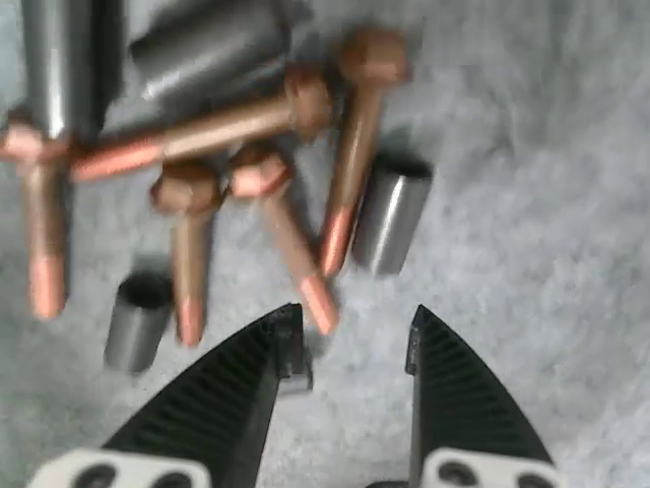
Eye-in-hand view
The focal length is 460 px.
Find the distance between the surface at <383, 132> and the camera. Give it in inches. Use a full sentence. The z-distance from the camera to the surface at <383, 132> is 5.2 in.
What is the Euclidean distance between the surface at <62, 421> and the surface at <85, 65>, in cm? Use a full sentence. The surface at <62, 421> and the surface at <85, 65> are 16.7 cm apart.
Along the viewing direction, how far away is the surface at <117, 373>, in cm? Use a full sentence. The camera is separated from the surface at <117, 373> by 18.8 cm.
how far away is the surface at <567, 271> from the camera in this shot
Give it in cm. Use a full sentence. Along the camera's viewing axis, the surface at <567, 271> is 16.9 cm out.
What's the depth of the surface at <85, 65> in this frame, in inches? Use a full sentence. The surface at <85, 65> sits 4.2 in from the camera.
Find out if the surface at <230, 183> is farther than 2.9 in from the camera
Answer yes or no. Yes.
